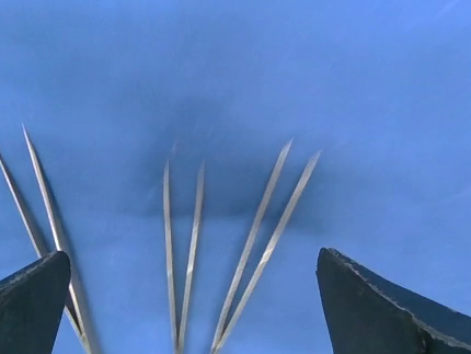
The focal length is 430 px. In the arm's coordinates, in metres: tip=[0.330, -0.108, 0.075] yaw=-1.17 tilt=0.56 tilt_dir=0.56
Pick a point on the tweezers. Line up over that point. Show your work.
Tweezers: at (77, 311)
Going straight down, the gripper lands at: (210, 206)
Error right in the picture ≈ -0.069 m
Error up in the picture ≈ -0.061 m
Picture right, in the arm's axes = (cos(yaw), sin(yaw)) = (cos(-1.17), sin(-1.17)) = (0.390, -0.921)
Picture up, in the arm's axes = (-sin(yaw), cos(yaw)) = (0.921, 0.390)
Move = error right * picture right + error up * picture up = -0.069 * (0.390, -0.921) + (-0.061) * (0.921, 0.390) = (-0.083, 0.040) m
New position = tip + move = (0.330, -0.108) + (-0.083, 0.040) = (0.247, -0.068) m
Distance to move = sqrt((-0.083)^2 + 0.040^2) = 0.092 m
Lined up before moving (within 0.02 m)? 0.092 >= 0.02, so no
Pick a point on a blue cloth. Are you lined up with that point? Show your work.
Blue cloth: at (391, 45)
Going straight down, the gripper lands at: (210, 206)
Error right in the picture ≈ 0.074 m
Error up in the picture ≈ 0.072 m
Picture right, in the arm's axes = (cos(yaw), sin(yaw)) = (cos(-1.17), sin(-1.17)) = (0.390, -0.921)
Picture up, in the arm's axes = (-sin(yaw), cos(yaw)) = (0.921, 0.390)
Move = error right * picture right + error up * picture up = 0.074 * (0.390, -0.921) + 0.072 * (0.921, 0.390) = (0.095, -0.040) m
New position = tip + move = (0.330, -0.108) + (0.095, -0.040) = (0.425, -0.148) m
Distance to move = sqrt(0.095^2 + (-0.040)^2) = 0.103 m
Lined up (within 0.02 m)? 0.103 >= 0.02, so no
